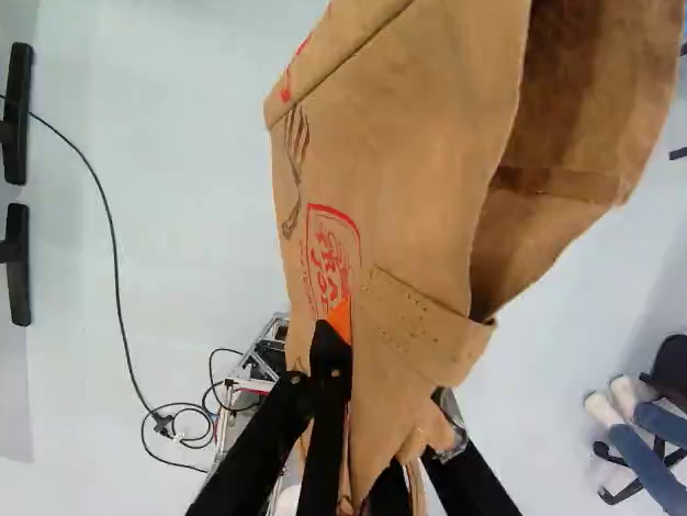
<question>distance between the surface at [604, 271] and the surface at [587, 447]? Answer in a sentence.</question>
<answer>It comes to 1.03 m.</answer>
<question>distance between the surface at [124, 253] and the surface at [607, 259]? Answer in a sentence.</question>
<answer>It comes to 2.30 m.</answer>
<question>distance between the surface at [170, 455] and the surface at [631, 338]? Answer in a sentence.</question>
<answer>It comes to 2.55 m.</answer>
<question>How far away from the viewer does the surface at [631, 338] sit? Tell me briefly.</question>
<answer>Roughly 1.26 m from the viewpoint.</answer>
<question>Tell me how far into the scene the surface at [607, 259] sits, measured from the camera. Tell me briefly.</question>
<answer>About 1.20 m.</answer>
